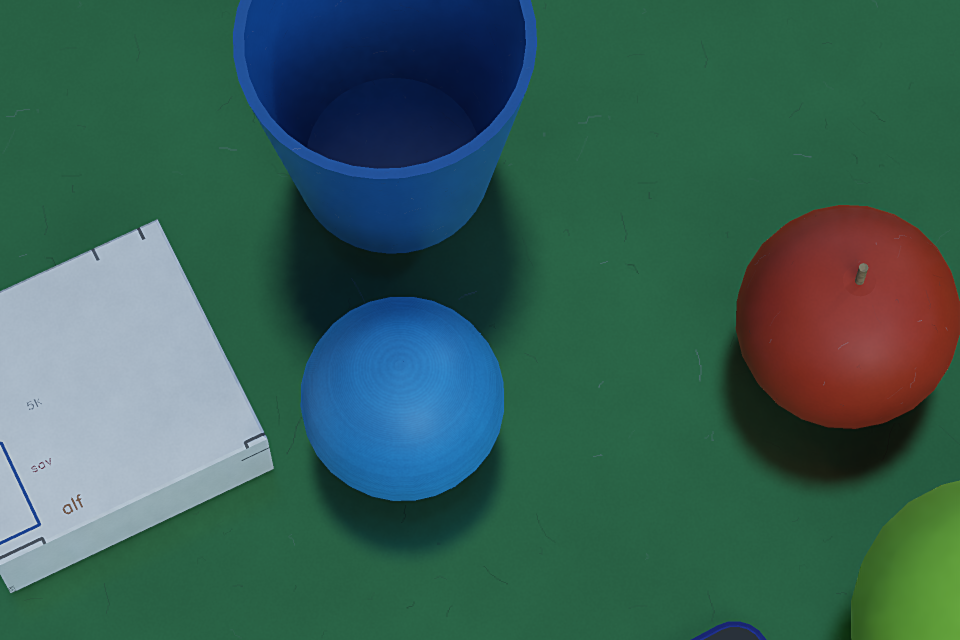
distance from camera to the cup @ (387, 106): 927 mm
lens-to-point at (439, 354) distance: 848 mm
depth to the point at (865, 210): 869 mm
the ball @ (402, 398) ↔ the cup @ (387, 106) distance: 120 mm
viewer distance to the ball @ (402, 398): 842 mm
lens-to-point at (893, 253) distance: 856 mm
distance from camera to the point at (393, 118): 926 mm
